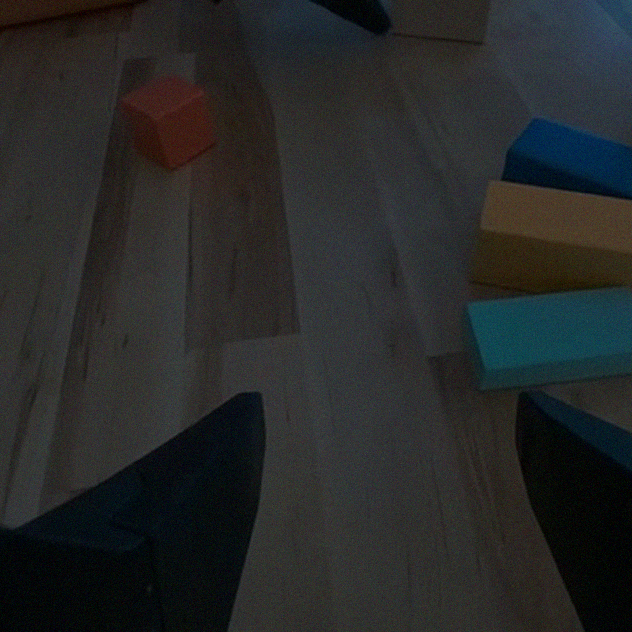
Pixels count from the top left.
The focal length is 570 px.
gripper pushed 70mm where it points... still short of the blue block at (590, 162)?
yes
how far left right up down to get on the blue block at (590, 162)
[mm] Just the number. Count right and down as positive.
[88, -34]
